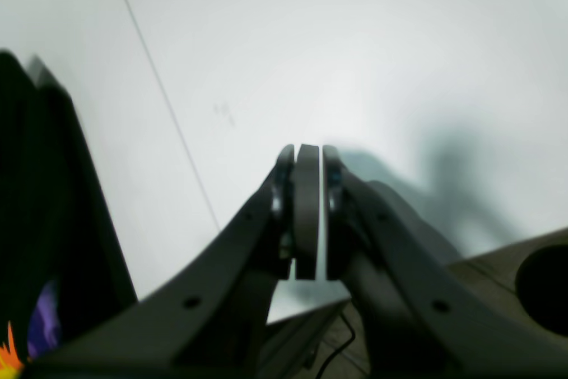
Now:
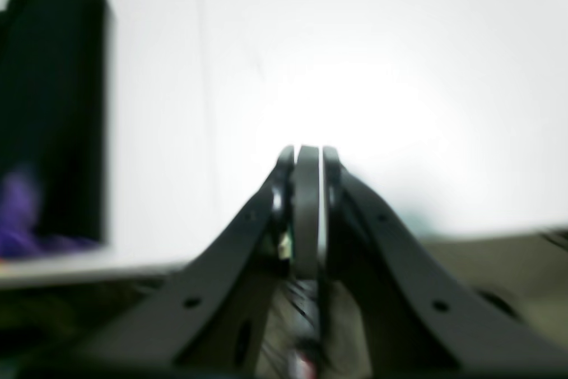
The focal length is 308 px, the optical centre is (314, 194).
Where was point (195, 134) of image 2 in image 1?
[196, 208]
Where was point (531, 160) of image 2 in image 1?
[566, 142]
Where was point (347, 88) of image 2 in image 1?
[330, 119]
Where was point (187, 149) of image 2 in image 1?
[194, 226]
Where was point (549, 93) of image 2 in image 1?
[565, 56]
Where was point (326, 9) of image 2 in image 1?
[284, 42]
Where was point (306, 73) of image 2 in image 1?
[283, 116]
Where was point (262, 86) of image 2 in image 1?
[245, 142]
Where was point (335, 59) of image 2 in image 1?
[309, 92]
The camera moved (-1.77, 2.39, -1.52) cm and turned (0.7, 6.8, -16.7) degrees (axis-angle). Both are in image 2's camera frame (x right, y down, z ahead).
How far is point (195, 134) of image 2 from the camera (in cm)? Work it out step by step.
Same point in image 1: (196, 208)
Lens distortion: small
Without the rotation = (196, 208) rotated by (-0.7, -6.8, 16.7) degrees = (153, 171)
Shift in x = 153 - 195 = -42 px
Pixels from centre = 153 - 314 = -161 px
Depth = (focal length * move right - pixels from centre * move ahead) / shift = (308 * (-1.77) - (-161) * (-1.52)) / (-42) = (-545.16 - 244.72) / (-42) = -789.88 / (-42) = 18.8 cm
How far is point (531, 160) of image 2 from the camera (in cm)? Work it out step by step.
Same point in image 1: (566, 142)
Lens distortion: small
Without the rotation = (566, 142) rotated by (-0.7, -6.8, 16.7) degrees = (514, 213)
Shift in y = 213 - 160 = 53 px
Pixels from centre = 213 - 194 = 19 px
Depth = (focal length * move down - pixels from centre * move ahead) / shift = (308 * 2.39 - 19 * (-1.52)) / 53 = (736.12 - (-28.88)) / 53 = 765 / 53 = 14.4 cm
